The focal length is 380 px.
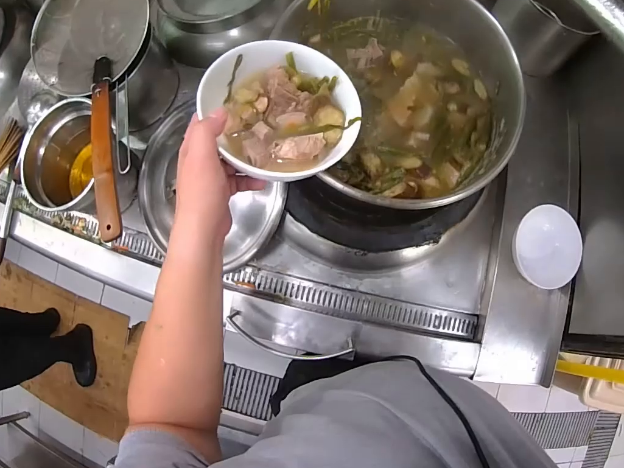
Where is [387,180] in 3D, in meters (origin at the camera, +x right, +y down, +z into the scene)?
(0.107, -0.076, 0.523)

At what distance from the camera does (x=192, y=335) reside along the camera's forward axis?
1.145 feet

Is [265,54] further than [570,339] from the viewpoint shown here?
No

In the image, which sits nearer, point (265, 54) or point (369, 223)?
point (265, 54)

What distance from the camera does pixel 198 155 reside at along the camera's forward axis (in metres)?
0.321

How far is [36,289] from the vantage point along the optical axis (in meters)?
1.498

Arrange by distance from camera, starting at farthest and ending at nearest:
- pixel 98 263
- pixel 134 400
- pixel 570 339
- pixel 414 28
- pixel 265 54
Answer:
pixel 98 263 > pixel 570 339 > pixel 414 28 > pixel 265 54 > pixel 134 400

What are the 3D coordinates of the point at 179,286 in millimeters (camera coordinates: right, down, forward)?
(-127, 52, 343)

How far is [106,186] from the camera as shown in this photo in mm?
534

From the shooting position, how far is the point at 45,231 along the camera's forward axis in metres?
0.754

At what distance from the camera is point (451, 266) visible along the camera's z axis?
30.94 inches

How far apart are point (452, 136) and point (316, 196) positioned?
0.905 ft

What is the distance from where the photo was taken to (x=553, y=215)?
0.690m

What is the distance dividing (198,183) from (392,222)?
43.8 centimetres

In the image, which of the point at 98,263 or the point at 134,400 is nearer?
the point at 134,400

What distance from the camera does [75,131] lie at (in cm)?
69.6

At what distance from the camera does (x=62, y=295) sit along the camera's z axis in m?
1.506

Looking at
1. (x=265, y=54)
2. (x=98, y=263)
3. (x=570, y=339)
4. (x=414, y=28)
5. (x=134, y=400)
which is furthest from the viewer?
(x=98, y=263)

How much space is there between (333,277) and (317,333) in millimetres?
137

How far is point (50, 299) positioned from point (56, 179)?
115.9cm

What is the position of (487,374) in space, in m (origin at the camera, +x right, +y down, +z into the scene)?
(0.369, 0.311, 0.702)

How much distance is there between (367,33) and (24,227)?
922 mm

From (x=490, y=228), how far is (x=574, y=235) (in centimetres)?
20.1
